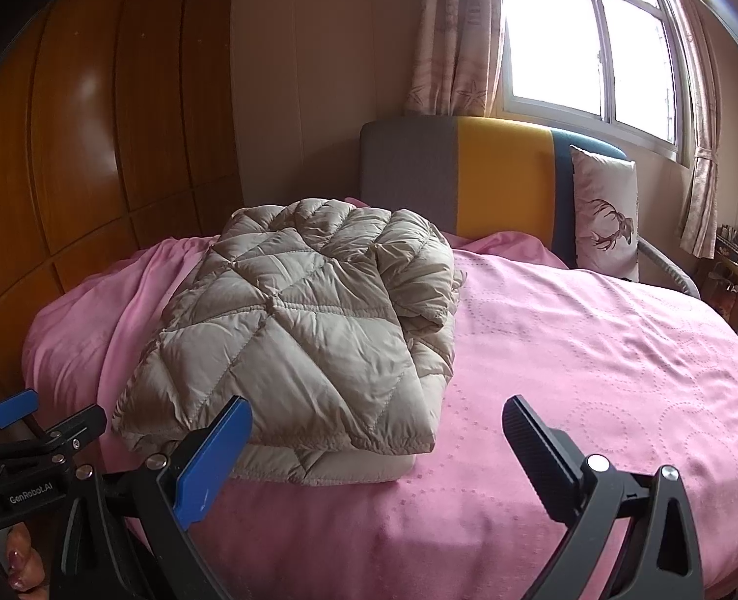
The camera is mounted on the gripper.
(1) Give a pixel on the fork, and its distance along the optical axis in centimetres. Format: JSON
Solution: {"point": null, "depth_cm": null}
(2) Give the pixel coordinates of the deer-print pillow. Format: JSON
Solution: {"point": [605, 222]}
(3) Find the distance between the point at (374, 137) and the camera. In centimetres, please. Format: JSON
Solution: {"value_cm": 102.6}
